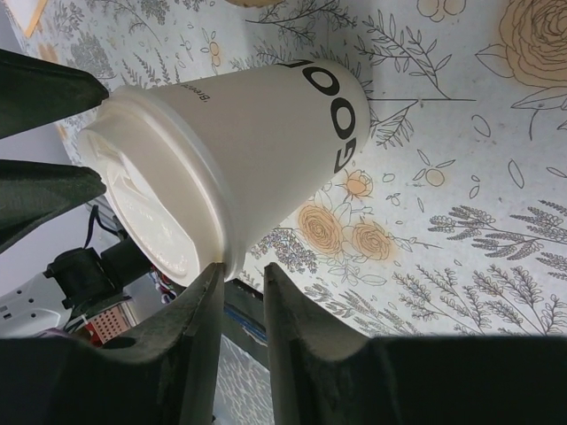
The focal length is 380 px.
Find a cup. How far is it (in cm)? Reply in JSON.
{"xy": [212, 150], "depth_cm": 13.2}
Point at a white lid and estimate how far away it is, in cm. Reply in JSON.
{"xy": [159, 197], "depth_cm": 13.1}
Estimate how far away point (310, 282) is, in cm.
31.3
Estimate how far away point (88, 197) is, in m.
0.129
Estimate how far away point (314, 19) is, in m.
0.196
